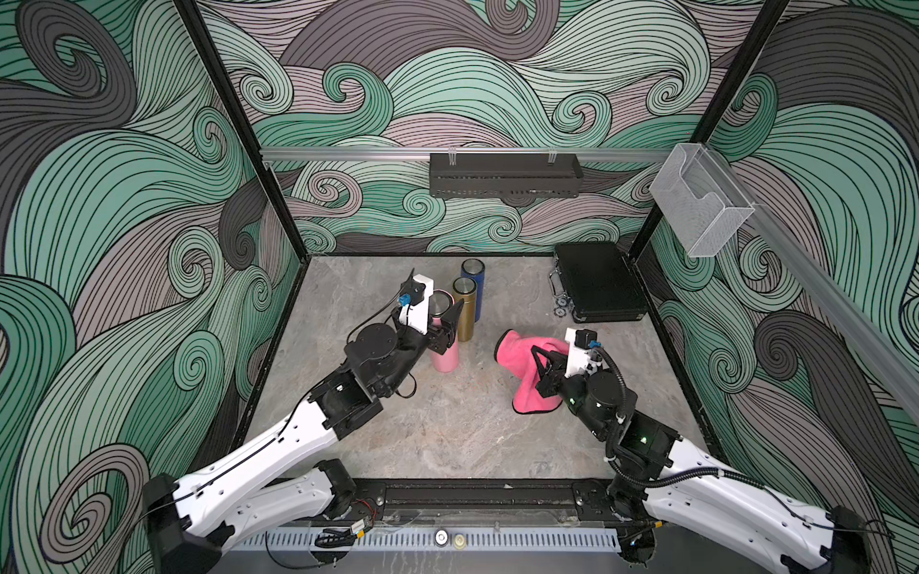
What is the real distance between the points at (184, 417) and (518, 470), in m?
0.731
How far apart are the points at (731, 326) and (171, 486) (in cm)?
111.8
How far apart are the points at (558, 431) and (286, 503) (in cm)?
60.3
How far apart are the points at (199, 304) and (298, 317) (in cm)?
31.5
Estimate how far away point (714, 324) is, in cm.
90.7
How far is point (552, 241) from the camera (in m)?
1.244
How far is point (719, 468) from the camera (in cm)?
49.6
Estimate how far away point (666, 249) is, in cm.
110.5
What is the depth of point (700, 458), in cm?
51.2
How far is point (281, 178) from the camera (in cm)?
105.2
